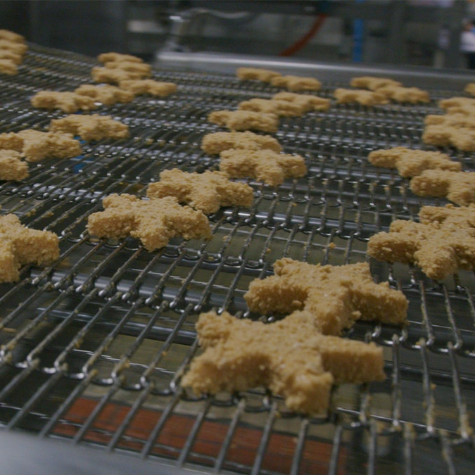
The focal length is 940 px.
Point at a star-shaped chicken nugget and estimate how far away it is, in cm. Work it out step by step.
Location: (279, 360)
Opposite edges: (195, 357), (383, 370)
Size in pixels = √((383 - 195)² + (370 - 357)²) = 188 px
True size ≈ 6.0 cm
Depth = focal length × true size / size in pixels = 940 × 6.0 / 188 = 30.0 cm
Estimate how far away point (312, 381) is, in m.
0.284
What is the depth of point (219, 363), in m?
0.294
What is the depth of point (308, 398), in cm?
28.5
